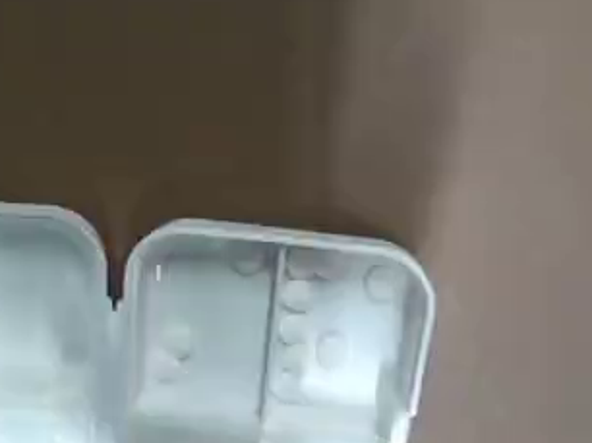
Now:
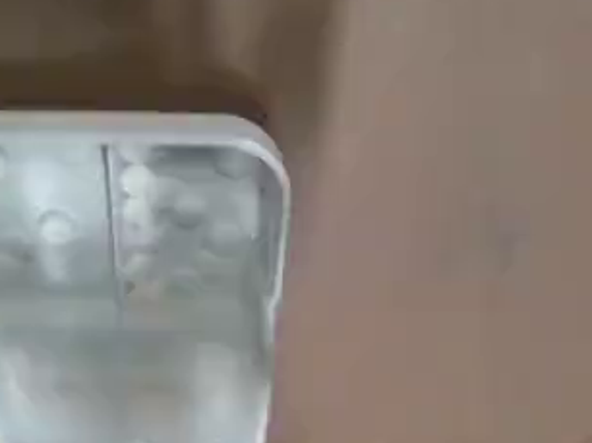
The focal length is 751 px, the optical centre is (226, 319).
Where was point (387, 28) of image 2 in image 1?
[522, 200]
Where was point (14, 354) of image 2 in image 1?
out of view
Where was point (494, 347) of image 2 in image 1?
out of view
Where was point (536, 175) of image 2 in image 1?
out of view
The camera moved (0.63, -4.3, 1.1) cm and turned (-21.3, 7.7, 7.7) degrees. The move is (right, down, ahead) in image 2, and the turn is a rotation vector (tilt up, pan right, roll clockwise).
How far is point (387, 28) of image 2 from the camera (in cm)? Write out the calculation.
Same point in image 1: (522, 200)
Lens distortion: small
With the camera's turn undone = (522, 200) rotated by (21.3, -7.7, -7.7) degrees = (404, -145)
Disparity in y = -145 - 28 = -173 px
Pixels from centre = -145 - 319 = -464 px
Depth = (focal length × move down - pixels from centre × move ahead) / disparity = (751 × (-4.3) - (-464) × 1.1) / (-173) = (-3229.3 - (-510.4)) / (-173) = -2718.9 / (-173) = 15.7 cm
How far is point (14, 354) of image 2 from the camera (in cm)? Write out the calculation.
Same point in image 1: out of view, so can't triangulate
Estimated depth ≈ 18.6 cm
